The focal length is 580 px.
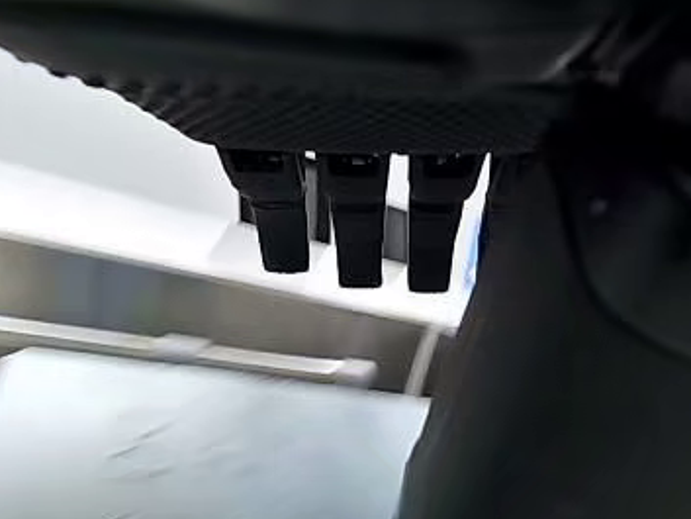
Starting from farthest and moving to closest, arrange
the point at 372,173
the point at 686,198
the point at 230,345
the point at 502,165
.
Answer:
the point at 230,345, the point at 372,173, the point at 502,165, the point at 686,198

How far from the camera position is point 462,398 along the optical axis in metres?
0.062

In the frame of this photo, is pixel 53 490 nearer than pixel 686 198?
No

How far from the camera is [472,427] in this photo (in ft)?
0.193

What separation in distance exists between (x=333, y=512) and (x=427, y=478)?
0.069 meters

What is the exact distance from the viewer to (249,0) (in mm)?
49

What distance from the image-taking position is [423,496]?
67 millimetres

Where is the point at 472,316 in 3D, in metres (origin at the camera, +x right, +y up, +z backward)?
(0.014, -0.006, -0.062)

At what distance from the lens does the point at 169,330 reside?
0.346 metres

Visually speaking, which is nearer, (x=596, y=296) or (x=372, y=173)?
(x=596, y=296)

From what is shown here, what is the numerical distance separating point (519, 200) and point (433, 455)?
0.032 metres

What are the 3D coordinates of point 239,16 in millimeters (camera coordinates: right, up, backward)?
(-8, 19, -50)

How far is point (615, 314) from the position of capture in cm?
4.8

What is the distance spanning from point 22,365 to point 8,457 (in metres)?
0.021

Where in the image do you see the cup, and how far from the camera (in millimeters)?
(171, 504), 122 millimeters

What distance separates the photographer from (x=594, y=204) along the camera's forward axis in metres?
0.049

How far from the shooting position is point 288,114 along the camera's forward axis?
0.074 metres
